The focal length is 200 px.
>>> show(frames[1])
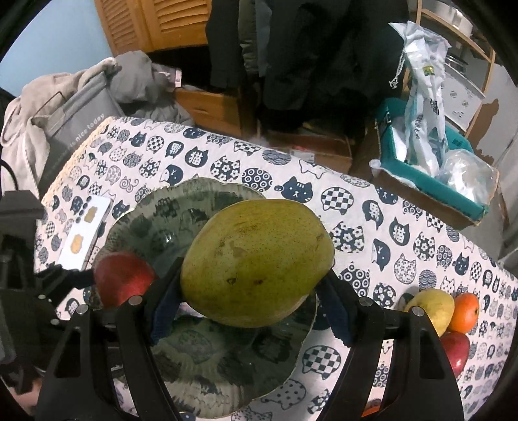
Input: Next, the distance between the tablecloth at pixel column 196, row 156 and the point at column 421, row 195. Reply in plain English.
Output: About 0.443 metres apart.
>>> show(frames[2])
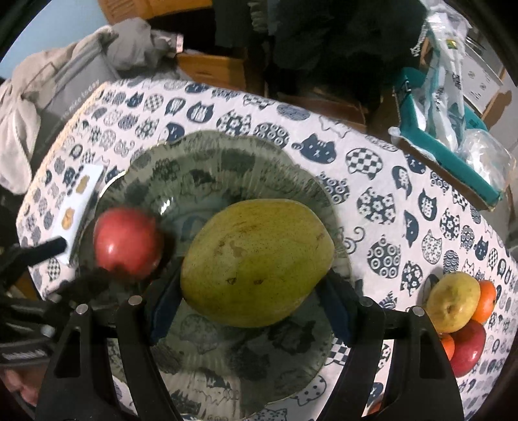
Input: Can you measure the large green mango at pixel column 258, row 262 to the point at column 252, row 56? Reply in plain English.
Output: It comes to 0.678 metres.
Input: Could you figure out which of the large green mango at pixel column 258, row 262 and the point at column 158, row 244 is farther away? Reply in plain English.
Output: Farther: the point at column 158, row 244
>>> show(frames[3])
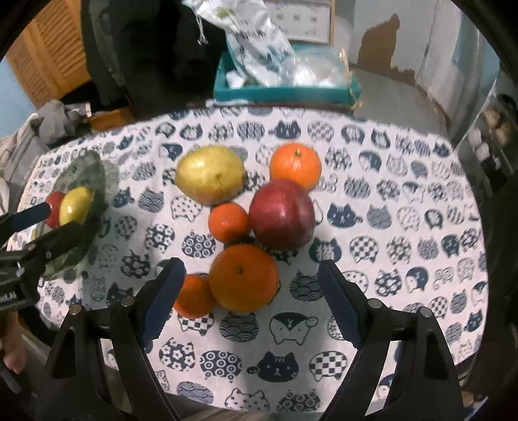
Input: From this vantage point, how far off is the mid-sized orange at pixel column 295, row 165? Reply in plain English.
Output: The mid-sized orange at pixel column 295, row 165 sits about 0.209 metres away.
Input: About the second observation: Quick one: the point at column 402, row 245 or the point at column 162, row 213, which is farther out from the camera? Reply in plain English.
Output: The point at column 162, row 213, it's more distant.
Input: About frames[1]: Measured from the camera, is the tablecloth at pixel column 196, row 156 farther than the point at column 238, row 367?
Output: yes
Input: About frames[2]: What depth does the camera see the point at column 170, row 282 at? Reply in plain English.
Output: I'd say 0.088 metres.
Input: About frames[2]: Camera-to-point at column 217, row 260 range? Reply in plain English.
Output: Looks like 0.082 metres.
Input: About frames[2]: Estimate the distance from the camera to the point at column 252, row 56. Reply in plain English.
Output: Approximately 0.512 metres.
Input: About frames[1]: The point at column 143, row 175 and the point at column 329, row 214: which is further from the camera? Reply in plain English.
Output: The point at column 143, row 175 lies farther out.
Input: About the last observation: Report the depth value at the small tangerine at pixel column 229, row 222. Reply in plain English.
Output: 0.199 metres.
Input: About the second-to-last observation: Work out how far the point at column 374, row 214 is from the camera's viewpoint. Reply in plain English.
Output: 0.156 metres from the camera.
